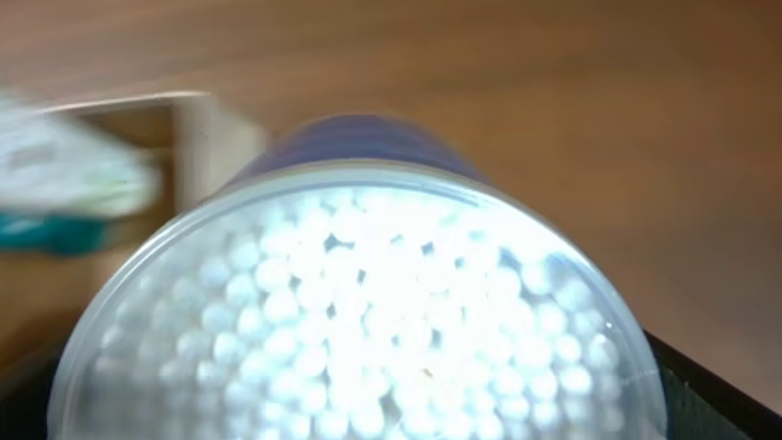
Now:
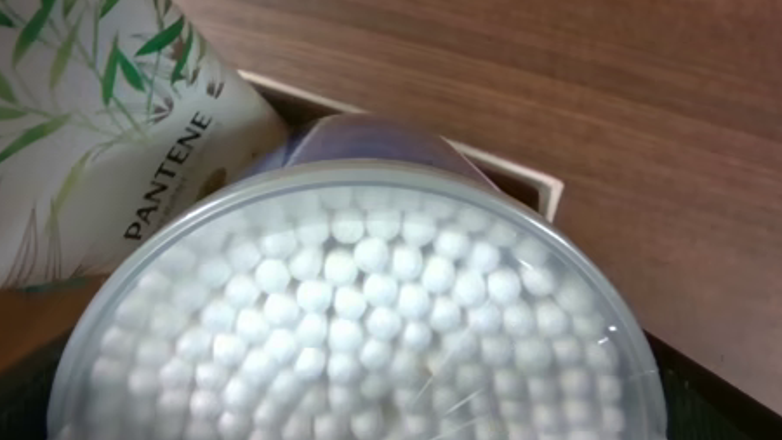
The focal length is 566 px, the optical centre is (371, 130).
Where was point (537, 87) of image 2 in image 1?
[251, 64]
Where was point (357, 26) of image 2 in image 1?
[139, 77]
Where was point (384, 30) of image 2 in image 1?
[156, 71]
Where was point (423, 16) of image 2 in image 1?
[175, 54]
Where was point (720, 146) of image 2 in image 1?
[362, 50]
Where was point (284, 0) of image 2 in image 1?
[93, 81]
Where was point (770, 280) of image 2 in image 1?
[415, 111]
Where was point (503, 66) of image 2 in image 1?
[228, 61]
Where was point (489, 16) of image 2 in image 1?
[211, 37]
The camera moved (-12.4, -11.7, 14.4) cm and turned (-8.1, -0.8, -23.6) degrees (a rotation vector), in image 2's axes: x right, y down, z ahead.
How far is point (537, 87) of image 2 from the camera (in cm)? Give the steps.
Same point in image 1: (251, 64)
Lens distortion: small
Corrected for the turn = (251, 64) rotated by (8.1, 0.8, 23.6) degrees = (309, -59)
Parallax in x = 309 − 537 = -228 px
Pixels from centre = 309 − 371 = -62 px
Depth = (focal length × move right − pixels from centre × move ahead) ÷ parallax = (566 × (-12.4) − (-62) × 14.4) ÷ (-228) = (-7018.4 − (-892.8)) ÷ (-228) = -6125.6 ÷ (-228) = 26.9 cm
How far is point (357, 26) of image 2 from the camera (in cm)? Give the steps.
Same point in image 1: (139, 77)
Lens distortion: small
Corrected for the turn = (139, 77) rotated by (8.1, 0.8, 23.6) degrees = (198, -93)
Parallax in x = 198 − 357 = -159 px
Pixels from centre = 198 − 371 = -173 px
Depth = (focal length × move right − pixels from centre × move ahead) ÷ parallax = (566 × (-12.4) − (-173) × 14.4) ÷ (-159) = (-7018.4 − (-2491.2)) ÷ (-159) = -4527.2 ÷ (-159) = 28.5 cm
